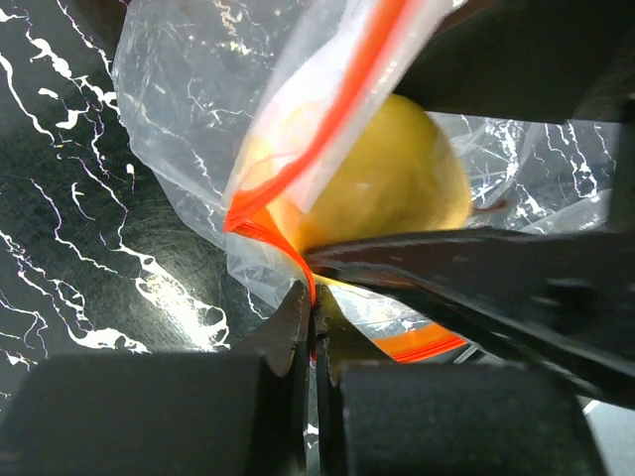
Seen from the camera, the point at 220,248 lies at a depth of 11.3 inches.
Of the point at 12,133 and the point at 384,248, the shallower in depth is the point at 384,248.
From the viewpoint of this photo, the point at 145,221 is 10.7 inches away.
The point at 248,64 is at a depth of 11.0 inches.
Of the point at 435,304 and the point at 456,136, the camera is farther from the point at 456,136.
In the real scene, the point at 220,248 and the point at 456,136 are separated by 8.4 inches, point to point.
